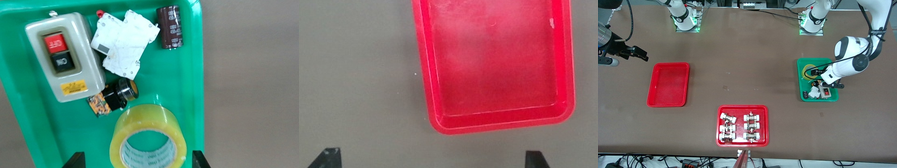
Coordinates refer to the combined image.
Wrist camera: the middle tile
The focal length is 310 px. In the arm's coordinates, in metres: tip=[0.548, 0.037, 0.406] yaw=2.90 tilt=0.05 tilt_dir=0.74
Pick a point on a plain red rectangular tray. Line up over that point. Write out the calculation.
Plain red rectangular tray: at (492, 33)
Spot straight below the gripper: (455, 40)
Error right in the picture ≈ 0.067 m
Error up in the picture ≈ 0.012 m
Picture right, in the arm's axes = (cos(yaw), sin(yaw)) = (cos(2.90), sin(2.90)) = (-0.971, 0.239)
Picture up, in the arm's axes = (-sin(yaw), cos(yaw)) = (-0.239, -0.971)
Move = error right × picture right + error up × picture up = 0.067 × (-0.971, 0.239) + 0.012 × (-0.239, -0.971) = (-0.068, 0.004) m
New position = tip + move = (0.548, 0.037) + (-0.068, 0.004) = (0.480, 0.041) m
Length of the move = √((-0.068)² + 0.004²) = 0.068 m
Lined up before moving (within 0.02 m)? 0.068 ≥ 0.02, so no
